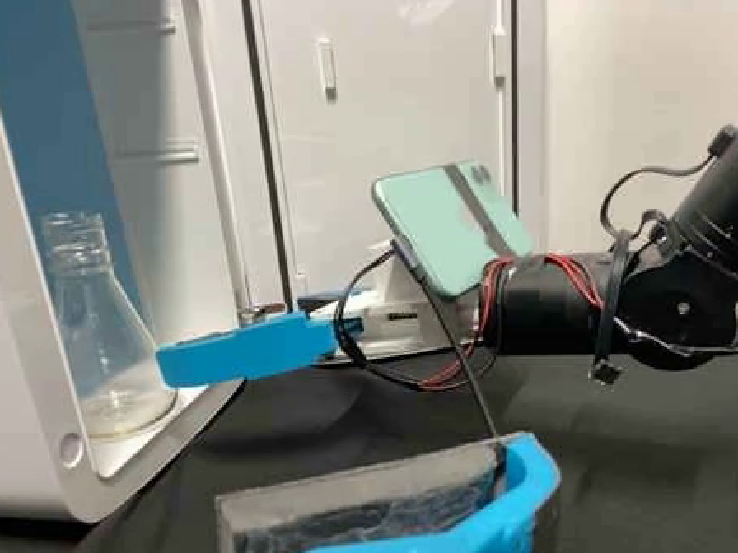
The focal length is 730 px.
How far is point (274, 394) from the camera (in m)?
0.605
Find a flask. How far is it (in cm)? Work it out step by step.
Pixel: (93, 339)
Edges: (80, 212), (135, 431)
Apparent size = √((135 - 80)² + (431 - 212)²) = 226 px
Actual size ≈ 14.7 cm
Depth = focal length · actual size / apparent size = 730 · 14.7 / 226 = 47.5 cm
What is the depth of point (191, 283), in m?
0.615
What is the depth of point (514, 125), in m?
0.643
